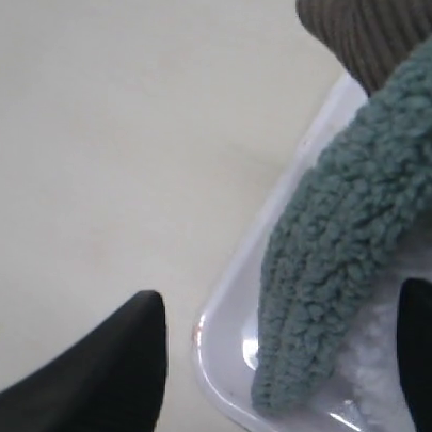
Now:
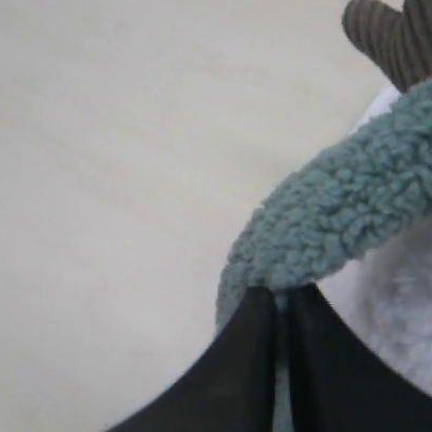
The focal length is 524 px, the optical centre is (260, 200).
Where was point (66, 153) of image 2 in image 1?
[63, 127]
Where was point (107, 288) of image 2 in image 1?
[104, 252]
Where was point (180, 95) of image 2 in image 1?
[172, 70]
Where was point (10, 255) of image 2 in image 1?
[10, 223]
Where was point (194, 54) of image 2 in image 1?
[186, 31]
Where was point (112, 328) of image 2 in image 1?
[109, 288]
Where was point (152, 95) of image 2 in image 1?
[145, 70]
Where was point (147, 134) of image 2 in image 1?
[141, 108]
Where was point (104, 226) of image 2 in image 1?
[100, 195]
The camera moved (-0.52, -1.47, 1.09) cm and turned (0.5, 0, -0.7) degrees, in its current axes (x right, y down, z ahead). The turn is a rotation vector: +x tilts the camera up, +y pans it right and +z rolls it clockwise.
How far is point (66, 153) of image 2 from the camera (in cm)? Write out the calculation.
In image 1: (63, 127)
Lens distortion: small
With the camera's turn undone = (63, 127) rotated by (-0.5, 0, 0.7) degrees = (64, 129)
Shift in y = 129 - 153 = -24 px
Pixels from centre = 129 - 200 = -71 px
Depth = (focal length * move down - pixels from centre * move ahead) / shift = (524 * (-1.47) - (-71) * 1.09) / (-24) = (-770.28 - (-77.39)) / (-24) = -692.89 / (-24) = 28.9 cm
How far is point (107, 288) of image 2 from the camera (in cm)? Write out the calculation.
In image 1: (104, 252)
Lens distortion: small
With the camera's turn undone = (104, 252) rotated by (-0.5, 0, 0.7) degrees = (103, 255)
Shift in y = 255 - 288 = -33 px
Pixels from centre = 255 - 200 = 55 px
Depth = (focal length * move down - pixels from centre * move ahead) / shift = (524 * (-1.47) - 55 * 1.09) / (-33) = (-770.28 - 59.95) / (-33) = -830.23 / (-33) = 25.2 cm
